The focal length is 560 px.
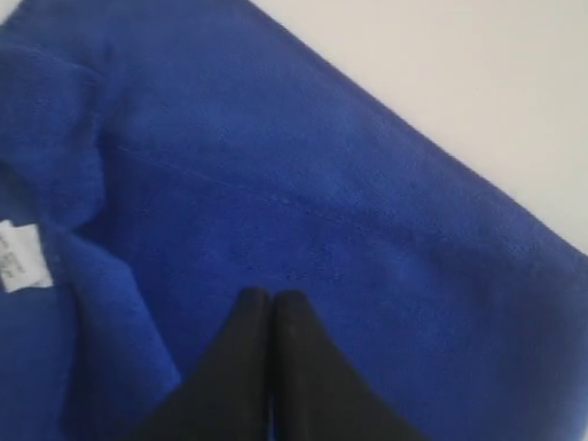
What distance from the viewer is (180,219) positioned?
22.7cm

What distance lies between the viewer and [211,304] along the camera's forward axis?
0.723 ft

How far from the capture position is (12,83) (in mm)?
213

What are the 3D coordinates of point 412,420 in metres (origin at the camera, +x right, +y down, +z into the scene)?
(0.042, 0.072, 0.212)

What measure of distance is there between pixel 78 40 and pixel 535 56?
193 millimetres

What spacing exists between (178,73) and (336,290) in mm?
111

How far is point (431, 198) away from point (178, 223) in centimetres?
10.1

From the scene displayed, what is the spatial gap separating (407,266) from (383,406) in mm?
145

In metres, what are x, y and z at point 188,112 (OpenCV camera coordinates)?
(-0.044, -0.045, 0.232)

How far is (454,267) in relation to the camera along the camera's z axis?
21.8cm

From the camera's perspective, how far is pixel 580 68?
23.4 centimetres

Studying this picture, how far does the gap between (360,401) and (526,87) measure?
7.63 inches

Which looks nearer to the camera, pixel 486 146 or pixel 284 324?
pixel 284 324

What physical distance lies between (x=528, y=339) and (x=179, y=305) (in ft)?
0.423

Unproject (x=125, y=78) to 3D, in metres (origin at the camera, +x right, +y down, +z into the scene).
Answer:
(-0.072, -0.061, 0.235)

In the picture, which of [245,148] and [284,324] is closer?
[284,324]

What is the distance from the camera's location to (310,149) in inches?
9.00

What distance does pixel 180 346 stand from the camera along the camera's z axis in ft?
0.715

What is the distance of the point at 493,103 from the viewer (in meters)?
0.233

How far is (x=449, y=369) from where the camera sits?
0.212 meters

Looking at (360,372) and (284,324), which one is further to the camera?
(360,372)
